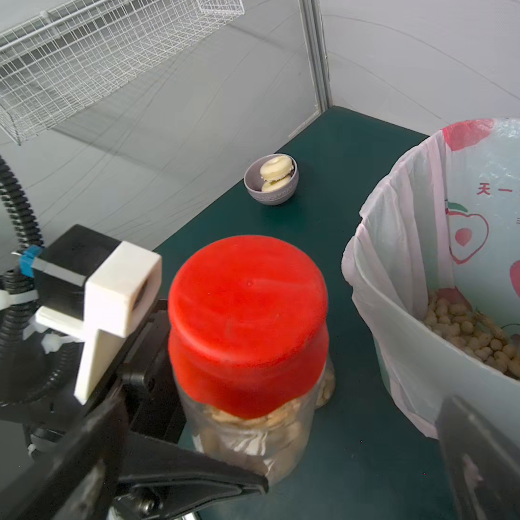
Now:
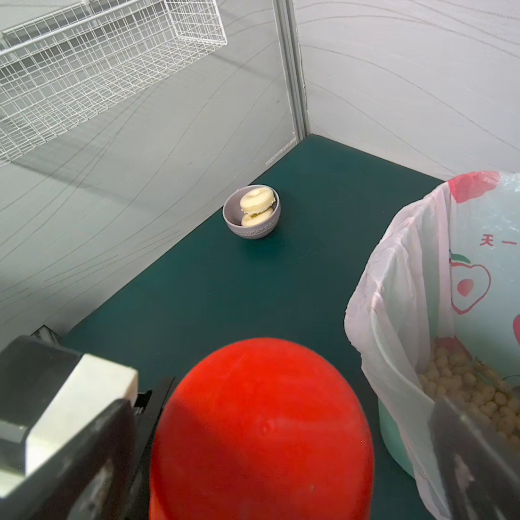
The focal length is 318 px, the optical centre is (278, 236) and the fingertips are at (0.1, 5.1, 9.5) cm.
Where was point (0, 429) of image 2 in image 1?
[68, 275]
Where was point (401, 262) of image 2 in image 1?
[389, 201]
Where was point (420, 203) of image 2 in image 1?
[413, 149]
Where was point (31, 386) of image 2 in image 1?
[87, 255]
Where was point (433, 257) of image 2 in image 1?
[428, 205]
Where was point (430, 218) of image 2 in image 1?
[422, 165]
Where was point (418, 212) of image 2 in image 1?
[409, 157]
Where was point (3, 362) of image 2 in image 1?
[67, 239]
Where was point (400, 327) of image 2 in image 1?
[390, 264]
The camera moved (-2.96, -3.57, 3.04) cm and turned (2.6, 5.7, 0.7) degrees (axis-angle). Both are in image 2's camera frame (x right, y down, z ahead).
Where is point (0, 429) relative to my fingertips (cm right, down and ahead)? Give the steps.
Match in image 1: (68, 275)
Lens distortion: small
Without the rotation = (68, 275) rotated by (-2.6, -5.7, -0.7) degrees = (18, 296)
Shift in y = 296 - 429 = -133 px
Pixels from centre = 296 - 236 = 60 px
Depth = (focal length * move down - pixels from centre * move ahead) / shift = (318 * (-3.57) - 60 * 3.04) / (-133) = (-1135.26 - 182.4) / (-133) = -1317.66 / (-133) = 9.9 cm
Right of the camera ≈ -8.7 cm
Down from the camera ≈ 5.6 cm
From the fingertips = (right, down, depth) - fingertips = (-8.7, 5.6, 9.9) - (0.1, 5.1, 9.5) = (-8.8, 0.5, 0.4) cm
If I closed now, would that point be between the fingertips? no
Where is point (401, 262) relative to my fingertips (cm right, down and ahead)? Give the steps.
Match in image 1: (389, 201)
Lens distortion: small
Without the rotation = (389, 201) rotated by (-2.6, -5.7, -0.7) degrees = (354, 215)
Shift in x = 354 - 401 = -47 px
Pixels from centre = 354 - 278 = 76 px
Depth = (focal length * move right - pixels from centre * move ahead) / shift = (318 * (-2.96) - 76 * 3.04) / (-47) = (-941.28 - 231.04) / (-47) = -1172.32 / (-47) = 24.9 cm
Right of the camera = (x - centre x) * depth / focal length = (401 - 278) * 24.9 / 318 = 9.6 cm
Down from the camera = (y - centre y) * depth / focal length = (262 - 236) * 24.9 / 318 = 2.0 cm
From the fingertips = (right, down, depth) - fingertips = (9.6, 2.0, 24.9) - (0.1, 5.1, 9.5) = (9.5, -3.1, 15.4) cm
If I closed now, would that point be between the fingertips? no
